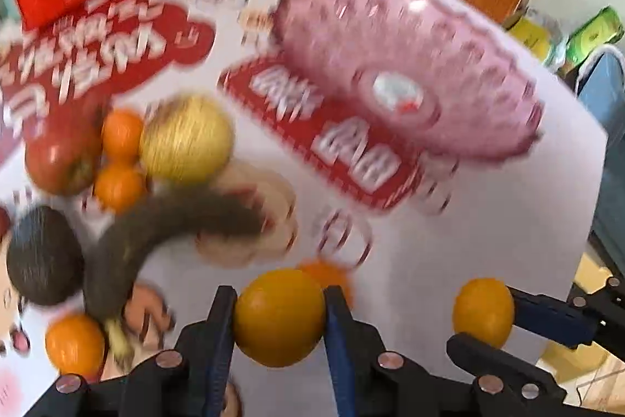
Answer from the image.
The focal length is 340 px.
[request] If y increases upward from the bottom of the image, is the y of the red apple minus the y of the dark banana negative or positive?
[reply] positive
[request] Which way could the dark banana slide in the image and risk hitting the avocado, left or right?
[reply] left
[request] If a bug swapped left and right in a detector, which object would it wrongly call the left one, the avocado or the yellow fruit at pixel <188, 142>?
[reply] the yellow fruit
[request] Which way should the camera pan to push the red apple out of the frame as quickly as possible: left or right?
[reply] right
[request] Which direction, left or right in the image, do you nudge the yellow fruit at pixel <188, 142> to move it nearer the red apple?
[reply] left
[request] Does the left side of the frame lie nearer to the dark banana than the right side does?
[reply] yes
